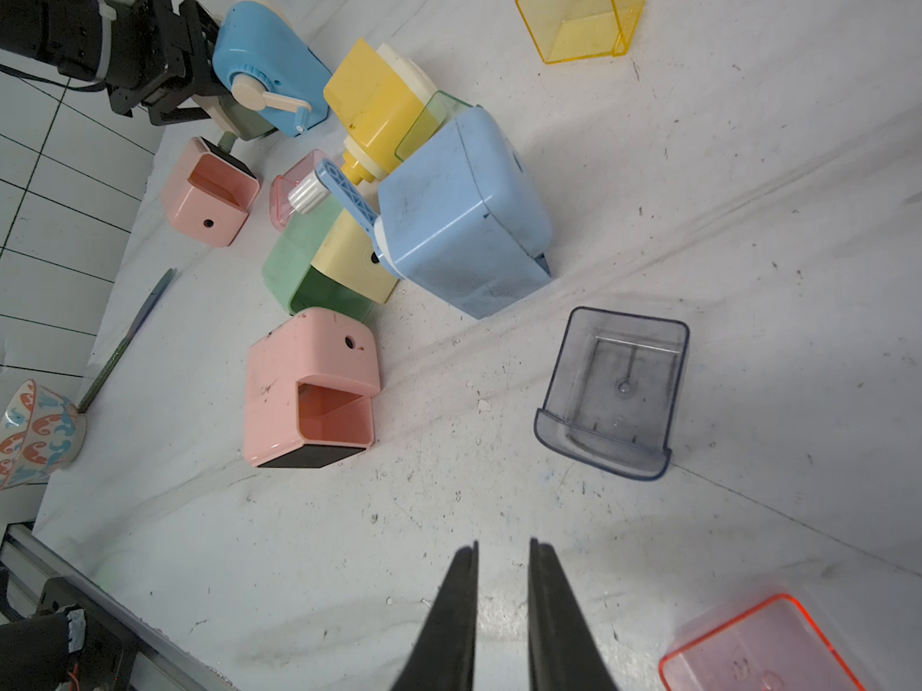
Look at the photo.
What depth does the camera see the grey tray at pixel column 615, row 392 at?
0.186 m.

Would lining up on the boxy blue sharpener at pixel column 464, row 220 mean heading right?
No.

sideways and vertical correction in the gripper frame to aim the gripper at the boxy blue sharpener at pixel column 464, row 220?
Left 0.017 m, then up 0.060 m.

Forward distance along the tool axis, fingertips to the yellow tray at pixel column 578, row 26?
0.244 m.

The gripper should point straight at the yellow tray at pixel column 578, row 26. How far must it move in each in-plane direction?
Right 0.046 m, then up 0.148 m.

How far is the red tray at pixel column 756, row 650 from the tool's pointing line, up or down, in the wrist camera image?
Down 0.068 m.

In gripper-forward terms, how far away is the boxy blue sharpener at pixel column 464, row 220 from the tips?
0.097 m.

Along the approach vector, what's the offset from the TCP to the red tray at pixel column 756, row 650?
0.018 m.

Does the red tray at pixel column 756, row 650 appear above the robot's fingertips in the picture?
No.

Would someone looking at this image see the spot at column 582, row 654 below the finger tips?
Yes.

